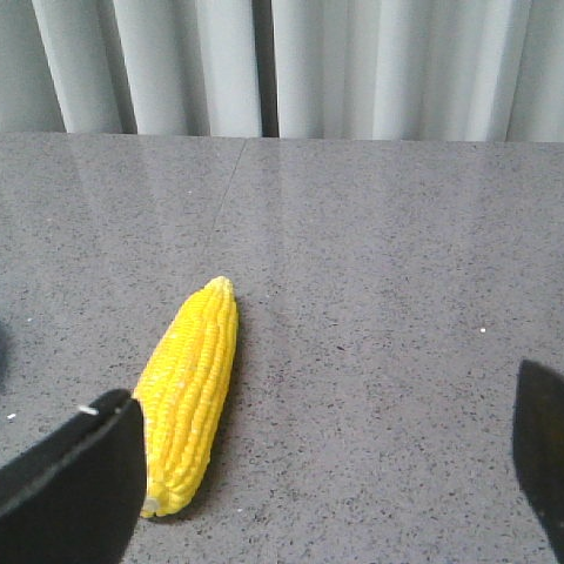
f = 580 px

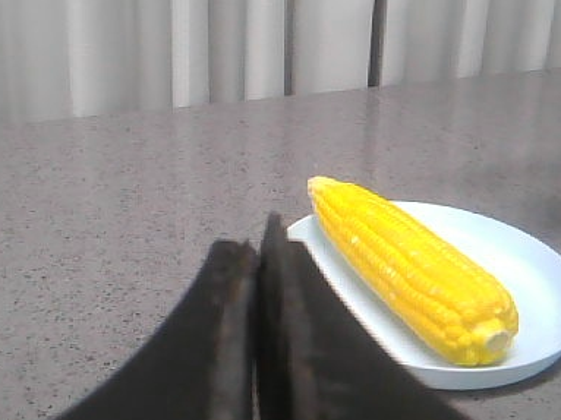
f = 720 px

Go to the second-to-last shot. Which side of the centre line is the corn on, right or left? Left.
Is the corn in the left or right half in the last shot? Right.
